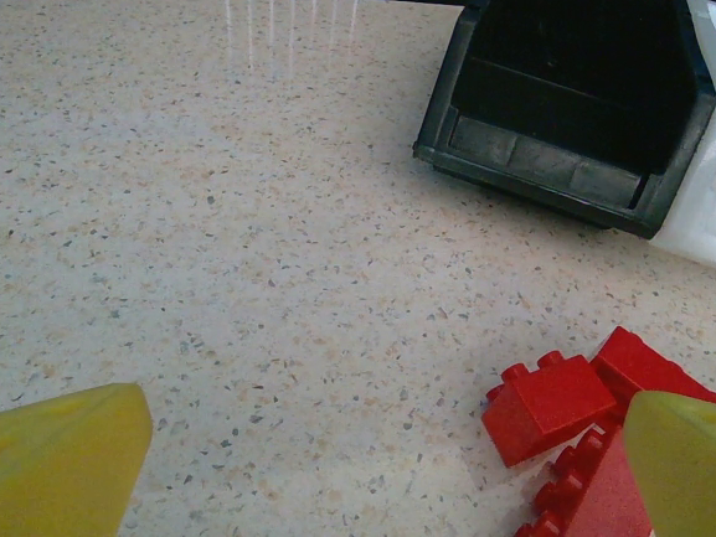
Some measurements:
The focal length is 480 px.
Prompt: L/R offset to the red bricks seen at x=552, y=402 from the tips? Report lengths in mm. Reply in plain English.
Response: Measured sideways from the fingers, the position of the red bricks seen at x=552, y=402 is 53 mm to the right.

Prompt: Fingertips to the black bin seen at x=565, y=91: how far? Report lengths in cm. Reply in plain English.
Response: The distance from the fingertips to the black bin seen at x=565, y=91 is 32.0 cm.

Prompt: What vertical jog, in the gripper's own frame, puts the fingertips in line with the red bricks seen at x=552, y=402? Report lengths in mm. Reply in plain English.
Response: The up/down move of the end effector in its own frame that lines it up with the red bricks seen at x=552, y=402 is 43 mm down.

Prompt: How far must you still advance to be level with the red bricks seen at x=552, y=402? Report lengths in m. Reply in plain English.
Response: Moving straight along its axis, the tool tip reaches the level of the red bricks seen at x=552, y=402 after 0.046 m.

